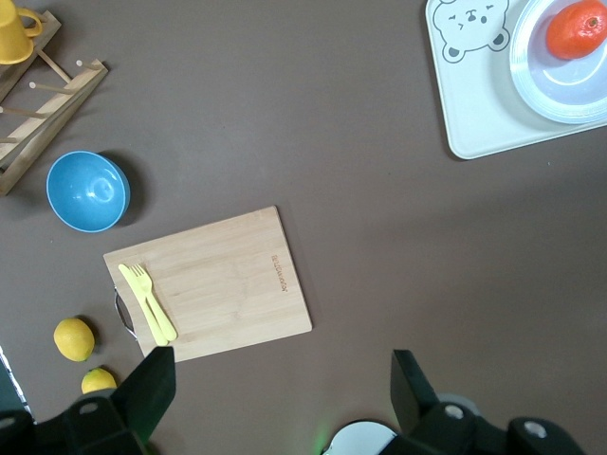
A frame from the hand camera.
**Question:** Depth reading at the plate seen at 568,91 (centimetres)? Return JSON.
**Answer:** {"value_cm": 57.8}

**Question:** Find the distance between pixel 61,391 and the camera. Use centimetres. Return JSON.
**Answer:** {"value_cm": 74.2}

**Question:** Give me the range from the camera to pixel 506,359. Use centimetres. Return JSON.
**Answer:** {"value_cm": 68.1}

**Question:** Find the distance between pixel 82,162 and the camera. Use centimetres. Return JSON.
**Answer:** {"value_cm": 61.4}

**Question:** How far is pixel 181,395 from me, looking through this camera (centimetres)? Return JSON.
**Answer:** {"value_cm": 73.0}

